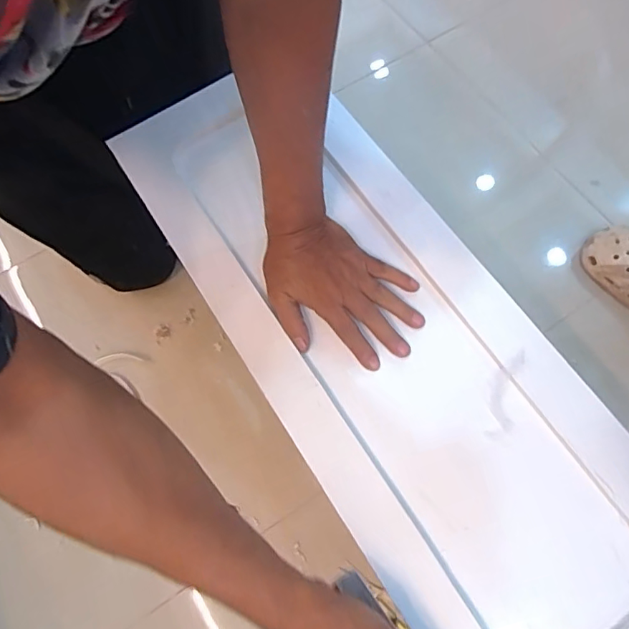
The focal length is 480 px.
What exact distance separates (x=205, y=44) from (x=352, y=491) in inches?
20.27

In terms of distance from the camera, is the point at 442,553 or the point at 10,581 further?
the point at 10,581

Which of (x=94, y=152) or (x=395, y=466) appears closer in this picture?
(x=395, y=466)

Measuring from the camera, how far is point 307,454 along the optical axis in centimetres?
42.3

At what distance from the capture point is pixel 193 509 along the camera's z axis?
318 millimetres

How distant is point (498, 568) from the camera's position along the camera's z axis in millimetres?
381

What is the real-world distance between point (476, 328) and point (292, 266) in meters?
0.185

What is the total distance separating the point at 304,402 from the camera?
441 millimetres

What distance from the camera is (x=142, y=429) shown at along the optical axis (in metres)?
0.323

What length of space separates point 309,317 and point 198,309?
1.209 ft

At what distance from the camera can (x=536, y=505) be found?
1.287 ft

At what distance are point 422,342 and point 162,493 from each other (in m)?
0.262

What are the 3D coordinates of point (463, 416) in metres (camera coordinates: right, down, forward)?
(0.140, 0.095, 0.428)

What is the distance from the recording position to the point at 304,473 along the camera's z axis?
2.253 feet

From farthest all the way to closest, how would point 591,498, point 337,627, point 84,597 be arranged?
point 84,597 → point 591,498 → point 337,627

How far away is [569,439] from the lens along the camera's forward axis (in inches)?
15.69

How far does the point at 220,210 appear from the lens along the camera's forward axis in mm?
538

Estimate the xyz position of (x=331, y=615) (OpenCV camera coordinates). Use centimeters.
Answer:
(1.3, 20.3, 31.7)

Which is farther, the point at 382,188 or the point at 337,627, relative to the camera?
the point at 382,188

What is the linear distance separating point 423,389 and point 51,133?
47.7 centimetres

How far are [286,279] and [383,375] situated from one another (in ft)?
0.425

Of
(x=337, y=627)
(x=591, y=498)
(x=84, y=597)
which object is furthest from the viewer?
(x=84, y=597)

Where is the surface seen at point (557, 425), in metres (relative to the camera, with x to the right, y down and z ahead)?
(0.218, 0.100, 0.404)
